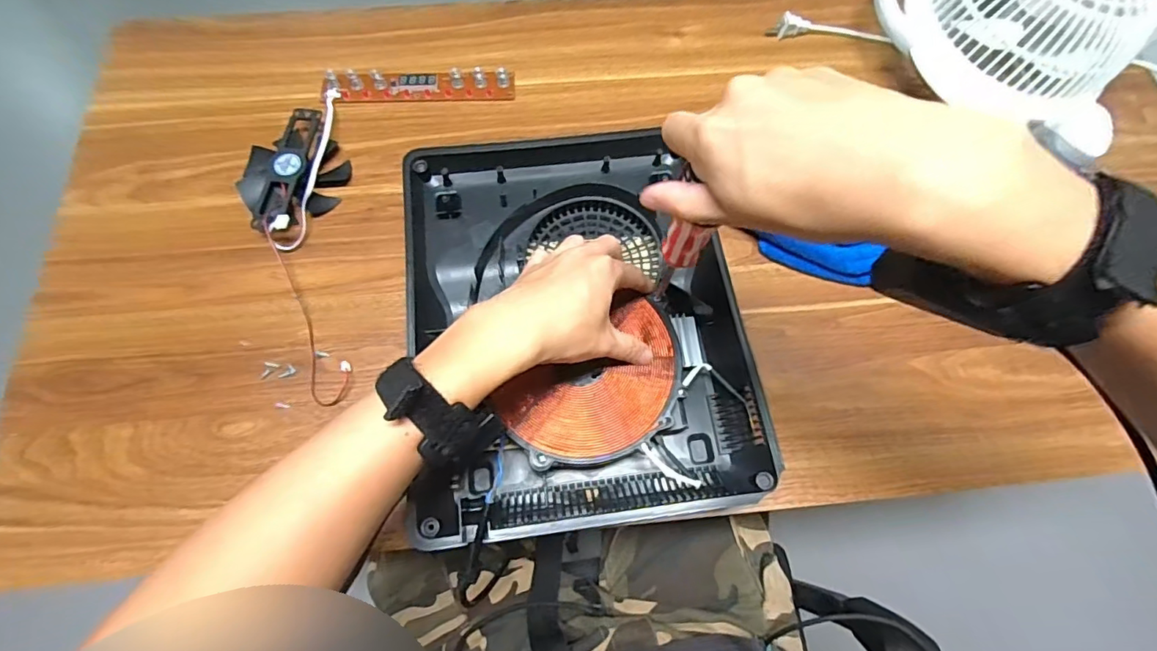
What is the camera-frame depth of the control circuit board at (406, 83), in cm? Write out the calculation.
Opposite edges: (322, 86), (514, 83)
Real size across the line of sight ~ 20.9 cm
Apparent size = sqrt((514 - 322)**2 + (86 - 83)**2) = 192 px
Focal length ~ 530 px
Distance from the camera = focal length * real size / apparent size = 530 * 20.9 / 192 = 57.7 cm
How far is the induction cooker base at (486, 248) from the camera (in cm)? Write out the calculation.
Opposite edges: (593, 134), (593, 528)
Real size across the line of sight ~ 34.0 cm
Apparent size = 528 - 134 = 394 px
Distance from the camera = focal length * real size / apparent size = 530 * 34.0 / 394 = 45.7 cm
